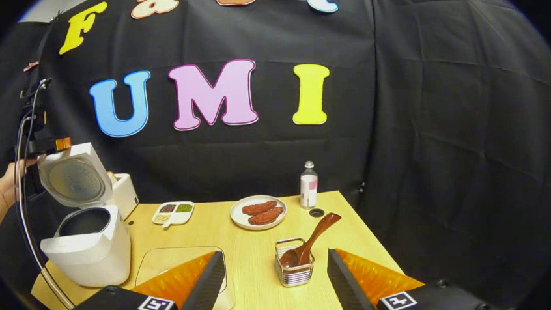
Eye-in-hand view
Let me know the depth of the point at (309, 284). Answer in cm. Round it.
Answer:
40
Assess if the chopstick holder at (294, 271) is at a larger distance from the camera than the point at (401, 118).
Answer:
nope
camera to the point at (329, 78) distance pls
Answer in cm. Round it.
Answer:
88
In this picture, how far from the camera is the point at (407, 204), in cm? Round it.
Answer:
84
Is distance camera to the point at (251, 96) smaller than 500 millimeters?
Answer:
nope
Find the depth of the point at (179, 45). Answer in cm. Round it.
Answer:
70
